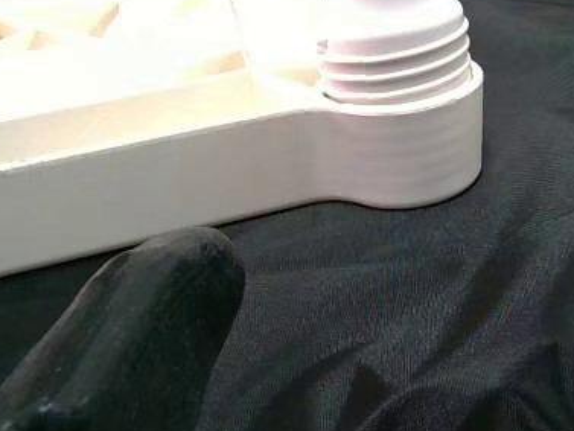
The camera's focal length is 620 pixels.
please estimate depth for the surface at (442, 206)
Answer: 191 mm.
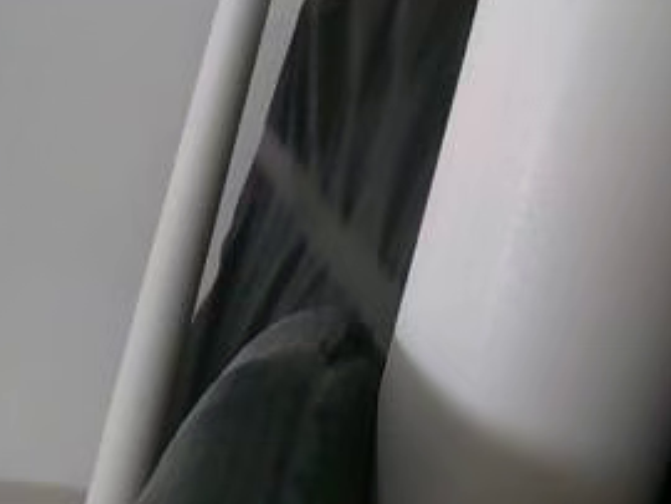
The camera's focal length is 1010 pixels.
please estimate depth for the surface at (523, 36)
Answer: 77 mm.
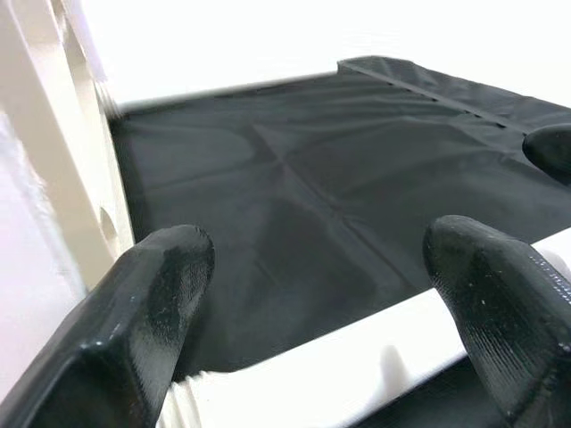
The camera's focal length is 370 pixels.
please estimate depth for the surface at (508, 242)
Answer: 73 mm.
